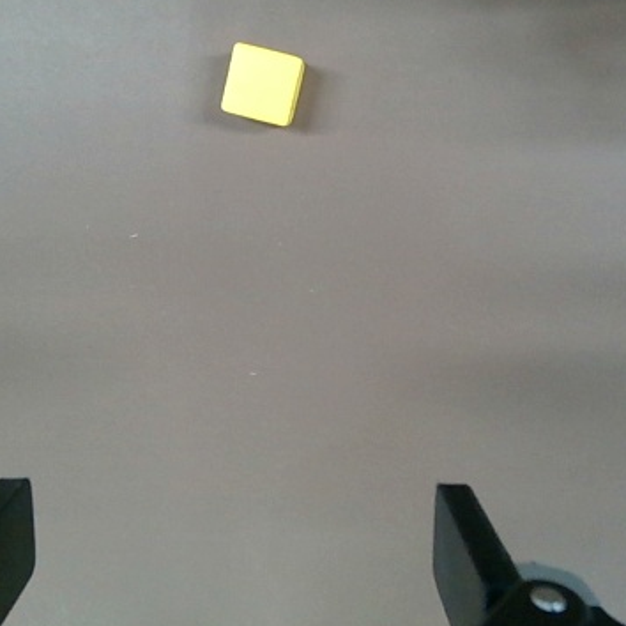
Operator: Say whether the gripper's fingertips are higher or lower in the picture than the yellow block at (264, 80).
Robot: lower
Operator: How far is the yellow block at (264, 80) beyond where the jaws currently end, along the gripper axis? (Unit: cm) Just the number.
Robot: 34.3
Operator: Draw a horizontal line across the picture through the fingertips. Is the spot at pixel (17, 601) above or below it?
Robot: below
